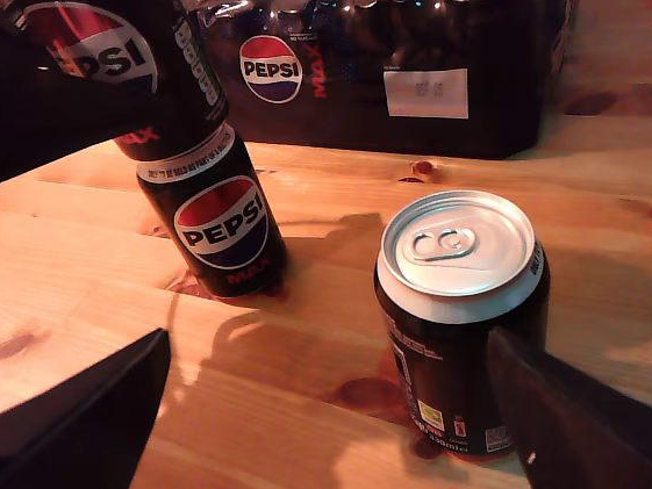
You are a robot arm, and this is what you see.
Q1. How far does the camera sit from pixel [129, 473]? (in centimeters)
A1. 11.1 cm

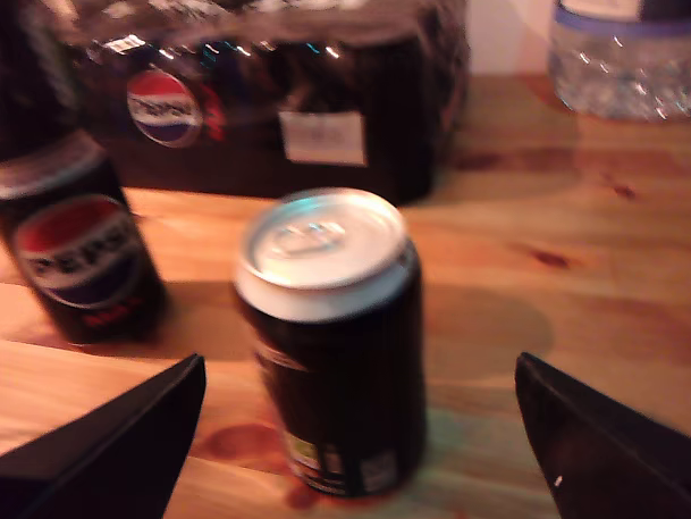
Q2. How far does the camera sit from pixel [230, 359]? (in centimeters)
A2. 28.0 cm

